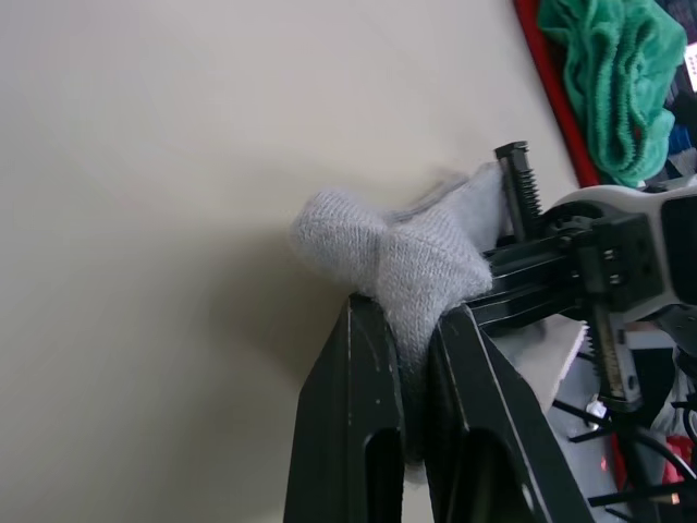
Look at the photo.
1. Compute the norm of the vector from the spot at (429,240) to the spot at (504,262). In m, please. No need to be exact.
It's about 0.06 m.
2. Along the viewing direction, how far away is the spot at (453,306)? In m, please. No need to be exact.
Around 0.08 m.
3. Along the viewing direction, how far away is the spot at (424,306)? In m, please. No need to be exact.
0.07 m from the camera.
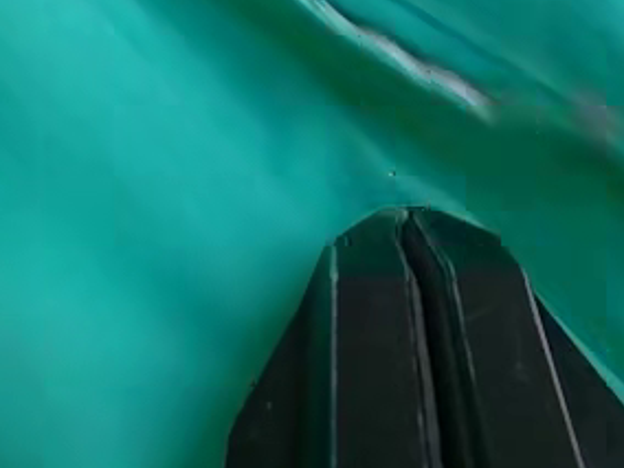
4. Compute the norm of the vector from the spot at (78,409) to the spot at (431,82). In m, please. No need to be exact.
It's about 0.05 m.
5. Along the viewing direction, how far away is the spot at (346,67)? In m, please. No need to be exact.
Around 0.10 m.
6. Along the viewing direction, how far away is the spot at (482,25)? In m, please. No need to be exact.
0.10 m from the camera.
